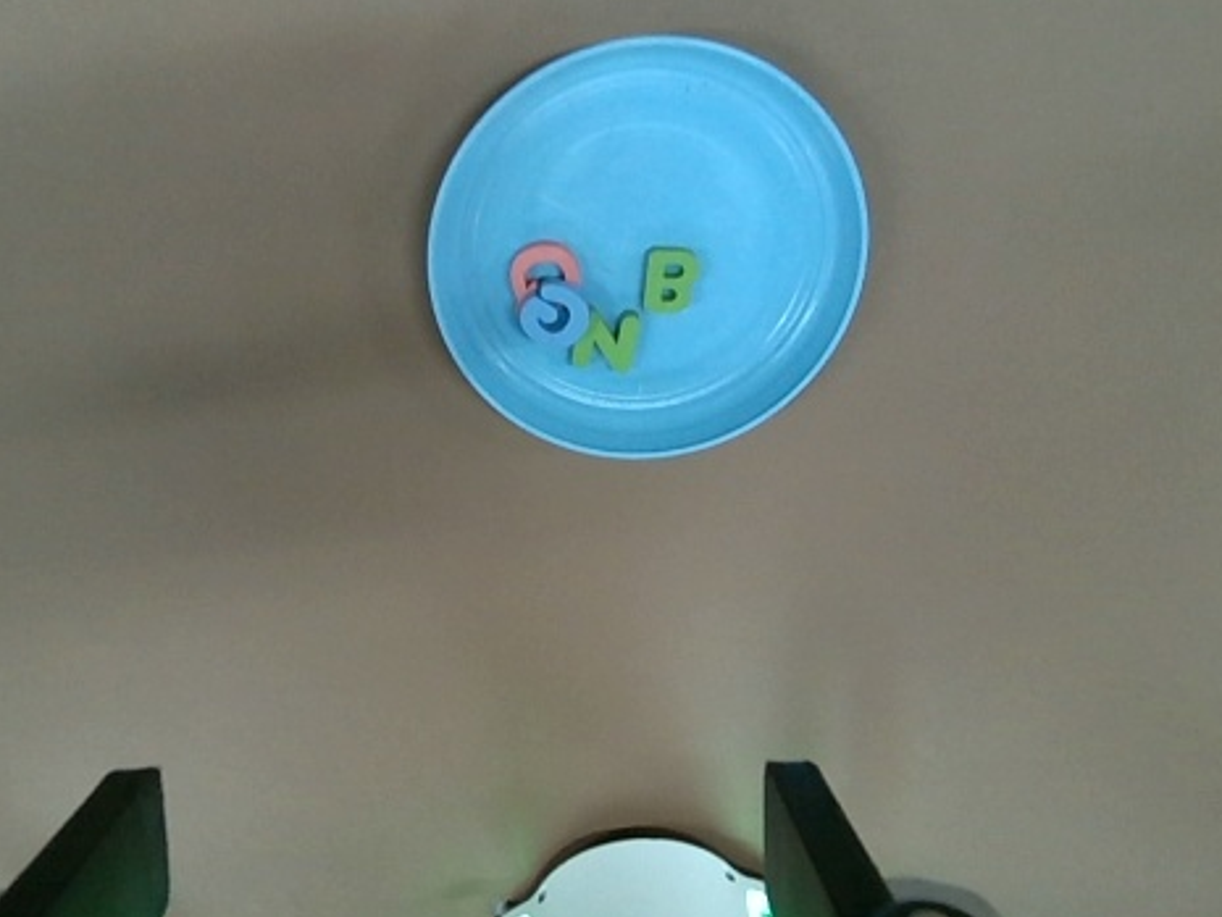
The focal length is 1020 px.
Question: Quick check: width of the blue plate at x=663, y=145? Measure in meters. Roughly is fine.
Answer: 0.19

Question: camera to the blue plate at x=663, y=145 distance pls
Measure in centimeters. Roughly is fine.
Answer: 45

